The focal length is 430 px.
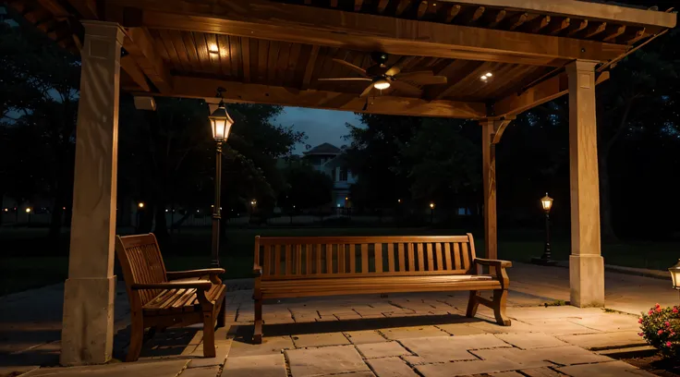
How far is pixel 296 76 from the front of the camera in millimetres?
7098

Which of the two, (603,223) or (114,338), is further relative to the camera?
(603,223)

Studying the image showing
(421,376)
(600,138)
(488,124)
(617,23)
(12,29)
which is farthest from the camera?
(600,138)

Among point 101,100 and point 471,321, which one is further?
point 471,321

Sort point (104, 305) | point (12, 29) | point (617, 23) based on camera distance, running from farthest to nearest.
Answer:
point (12, 29) → point (617, 23) → point (104, 305)

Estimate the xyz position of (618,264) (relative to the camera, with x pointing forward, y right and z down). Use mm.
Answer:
(12312, 7958, 2178)

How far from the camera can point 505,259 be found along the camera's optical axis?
14.4 metres

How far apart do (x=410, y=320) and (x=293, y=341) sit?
162 centimetres

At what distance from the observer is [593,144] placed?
5.95 m

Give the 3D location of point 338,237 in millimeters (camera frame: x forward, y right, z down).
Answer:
(5242, -17, 601)

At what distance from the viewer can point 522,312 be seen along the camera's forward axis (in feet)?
18.2

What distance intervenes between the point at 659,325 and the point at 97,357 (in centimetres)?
493

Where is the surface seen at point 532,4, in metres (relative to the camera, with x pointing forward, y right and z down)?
(4.99, 2.23, -2.14)

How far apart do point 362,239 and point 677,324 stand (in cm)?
305

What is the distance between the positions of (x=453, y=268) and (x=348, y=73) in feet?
11.6

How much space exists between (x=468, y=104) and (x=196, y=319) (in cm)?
670

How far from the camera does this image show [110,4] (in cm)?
423

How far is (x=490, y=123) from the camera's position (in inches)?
343

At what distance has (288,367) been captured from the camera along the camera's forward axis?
11.5ft

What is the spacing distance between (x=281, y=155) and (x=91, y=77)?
18666 millimetres

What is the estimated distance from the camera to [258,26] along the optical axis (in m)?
4.65

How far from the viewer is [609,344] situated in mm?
4062

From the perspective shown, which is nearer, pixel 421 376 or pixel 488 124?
pixel 421 376
